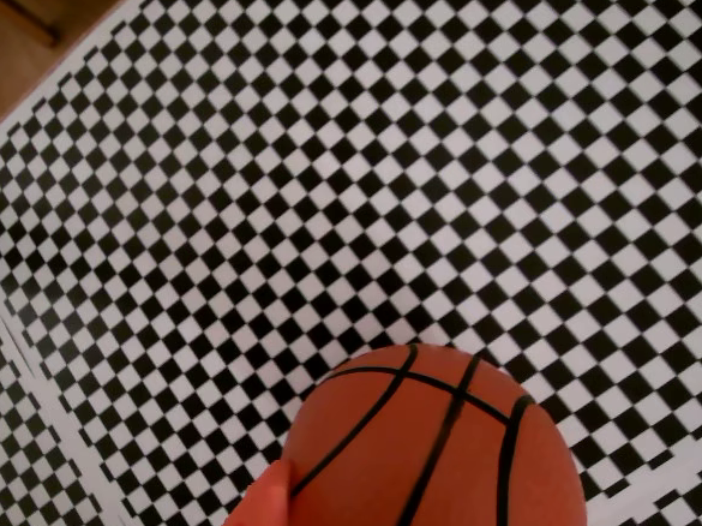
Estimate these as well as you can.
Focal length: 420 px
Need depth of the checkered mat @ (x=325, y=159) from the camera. approximately 146 mm
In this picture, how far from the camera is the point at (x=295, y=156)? approximately 147 mm
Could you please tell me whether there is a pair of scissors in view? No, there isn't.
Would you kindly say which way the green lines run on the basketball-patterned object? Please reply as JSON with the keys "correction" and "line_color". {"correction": "The lines on the basketball-patterned object are not green; they are black and curve over its surface.", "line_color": "black"}
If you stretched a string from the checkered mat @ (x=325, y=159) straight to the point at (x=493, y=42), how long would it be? approximately 66 mm
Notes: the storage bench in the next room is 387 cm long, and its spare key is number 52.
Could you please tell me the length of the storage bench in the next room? The storage bench in the next room is 387 cm long.
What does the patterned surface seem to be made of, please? It seems to be made of printed paper or a similar thin sheet material.
